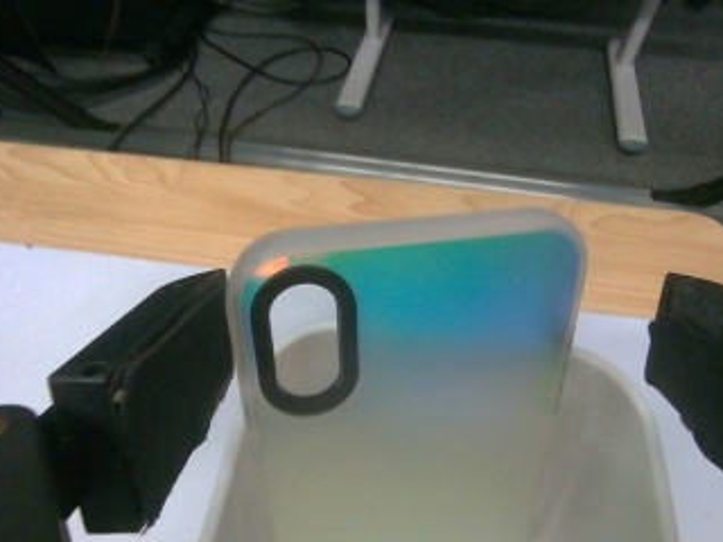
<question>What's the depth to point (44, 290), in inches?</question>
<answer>~10.1 in</answer>
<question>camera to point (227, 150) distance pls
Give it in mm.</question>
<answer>~1265 mm</answer>
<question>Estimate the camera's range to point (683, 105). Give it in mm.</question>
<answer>~1340 mm</answer>
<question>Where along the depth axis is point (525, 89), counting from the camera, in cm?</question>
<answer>~139.1 cm</answer>
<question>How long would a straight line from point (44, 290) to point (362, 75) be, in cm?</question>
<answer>~126.9 cm</answer>
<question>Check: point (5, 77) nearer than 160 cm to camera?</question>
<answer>yes</answer>
